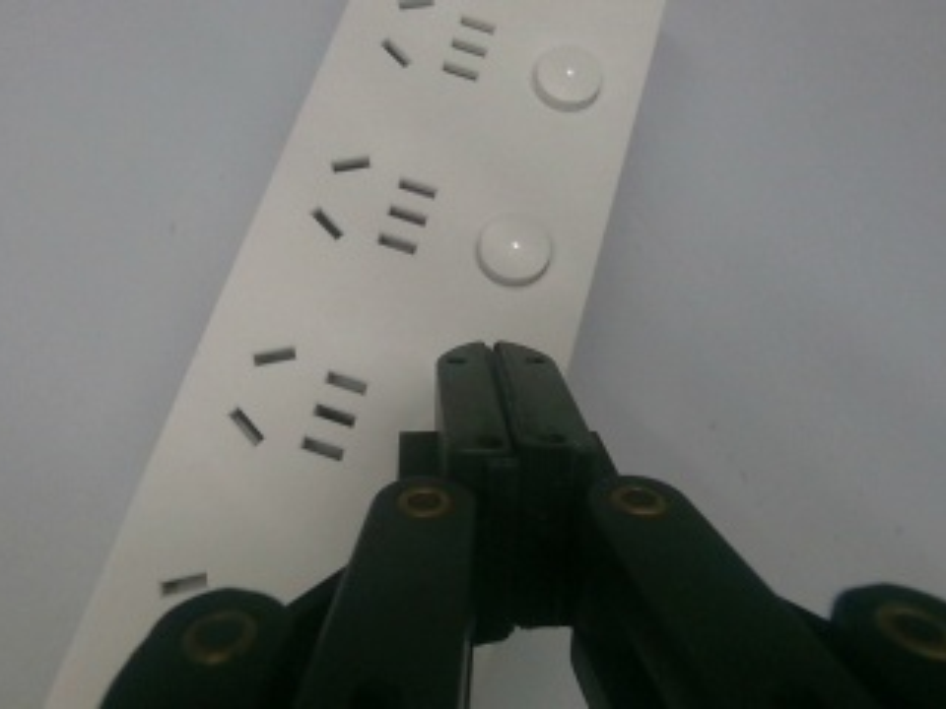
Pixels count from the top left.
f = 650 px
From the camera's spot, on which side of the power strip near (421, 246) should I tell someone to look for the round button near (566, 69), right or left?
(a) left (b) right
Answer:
b
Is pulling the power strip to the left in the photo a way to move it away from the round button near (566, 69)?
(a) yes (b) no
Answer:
a
